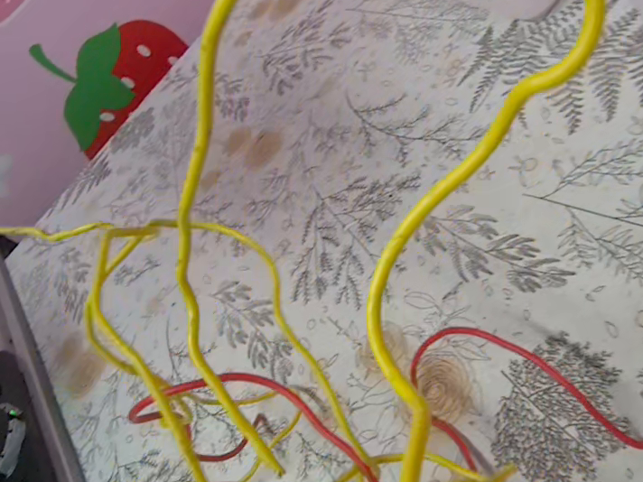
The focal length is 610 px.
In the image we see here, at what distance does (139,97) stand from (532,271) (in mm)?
575

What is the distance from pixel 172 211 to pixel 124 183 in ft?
0.329

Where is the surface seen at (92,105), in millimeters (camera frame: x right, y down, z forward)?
(-250, -142, 716)

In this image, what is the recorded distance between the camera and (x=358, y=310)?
34.1 centimetres

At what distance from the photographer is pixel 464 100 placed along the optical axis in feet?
1.237

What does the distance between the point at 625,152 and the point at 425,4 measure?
225mm

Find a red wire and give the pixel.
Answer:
(618,434)

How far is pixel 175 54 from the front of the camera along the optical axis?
0.743 m

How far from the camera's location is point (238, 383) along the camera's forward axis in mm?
369

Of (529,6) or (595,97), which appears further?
(529,6)

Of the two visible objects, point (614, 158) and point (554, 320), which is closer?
point (554, 320)

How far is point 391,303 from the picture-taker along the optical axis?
329 mm

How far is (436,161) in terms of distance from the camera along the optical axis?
36.3 cm

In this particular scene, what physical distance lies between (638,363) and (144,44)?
639mm

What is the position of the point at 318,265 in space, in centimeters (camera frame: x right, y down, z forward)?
(0.0, 1.4, 38.0)

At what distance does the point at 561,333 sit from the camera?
26.1 cm

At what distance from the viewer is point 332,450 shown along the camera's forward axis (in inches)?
11.96
